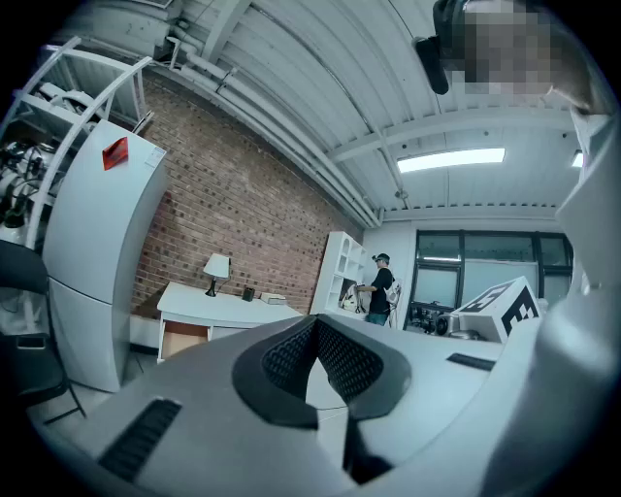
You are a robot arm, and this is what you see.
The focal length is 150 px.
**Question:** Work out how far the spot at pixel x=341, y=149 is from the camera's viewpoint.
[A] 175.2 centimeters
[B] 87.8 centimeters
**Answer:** A

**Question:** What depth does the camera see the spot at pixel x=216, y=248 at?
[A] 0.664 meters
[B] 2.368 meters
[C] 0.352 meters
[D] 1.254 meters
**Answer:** D

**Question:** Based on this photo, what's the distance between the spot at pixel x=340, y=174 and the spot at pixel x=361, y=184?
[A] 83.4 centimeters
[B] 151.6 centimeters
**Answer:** A

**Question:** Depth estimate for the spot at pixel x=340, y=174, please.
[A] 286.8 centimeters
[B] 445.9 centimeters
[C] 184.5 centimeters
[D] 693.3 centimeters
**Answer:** C

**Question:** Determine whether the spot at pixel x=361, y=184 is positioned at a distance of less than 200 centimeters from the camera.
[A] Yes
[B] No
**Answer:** B

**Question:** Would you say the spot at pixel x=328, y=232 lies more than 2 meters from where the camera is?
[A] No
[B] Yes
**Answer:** B

